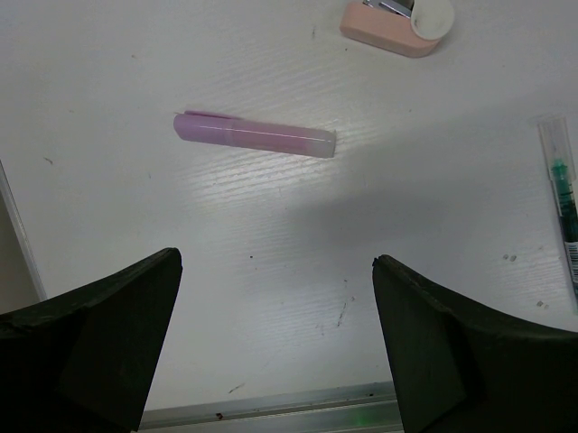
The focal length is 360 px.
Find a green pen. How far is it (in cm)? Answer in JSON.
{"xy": [553, 128], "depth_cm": 23.3}
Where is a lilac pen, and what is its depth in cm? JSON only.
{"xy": [211, 128], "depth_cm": 25.5}
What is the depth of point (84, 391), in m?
0.08
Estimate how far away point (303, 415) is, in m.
0.30
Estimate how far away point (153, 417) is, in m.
0.33
